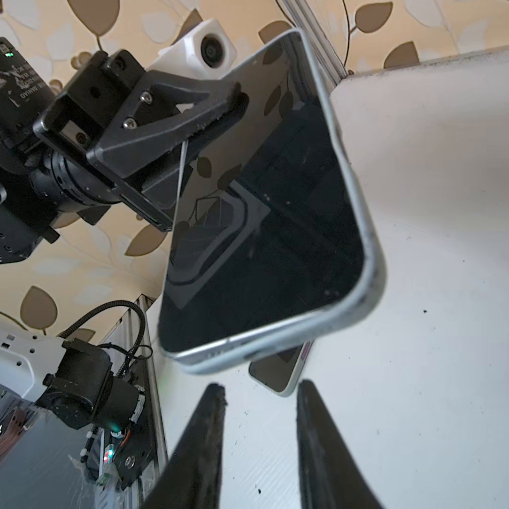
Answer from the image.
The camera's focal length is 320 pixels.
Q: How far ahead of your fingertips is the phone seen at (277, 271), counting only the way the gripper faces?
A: 0.9 centimeters
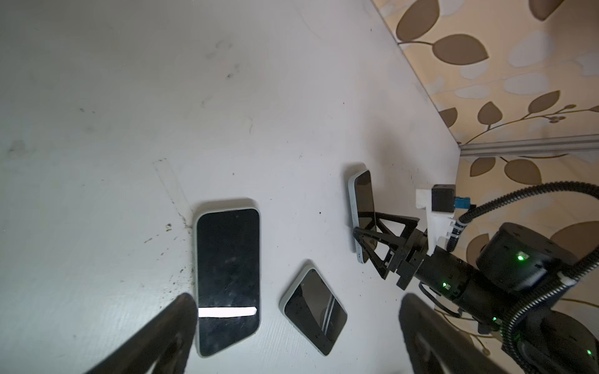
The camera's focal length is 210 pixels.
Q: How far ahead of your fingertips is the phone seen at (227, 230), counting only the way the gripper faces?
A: 12.5 centimeters
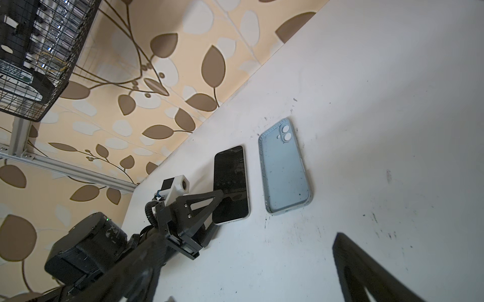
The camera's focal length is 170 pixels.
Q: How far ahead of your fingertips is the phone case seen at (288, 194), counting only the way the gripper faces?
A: 13.3 centimeters
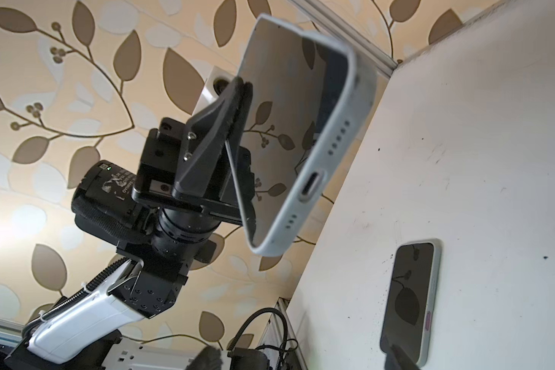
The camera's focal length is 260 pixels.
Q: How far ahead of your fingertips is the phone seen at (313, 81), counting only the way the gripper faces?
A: 3.3 centimeters
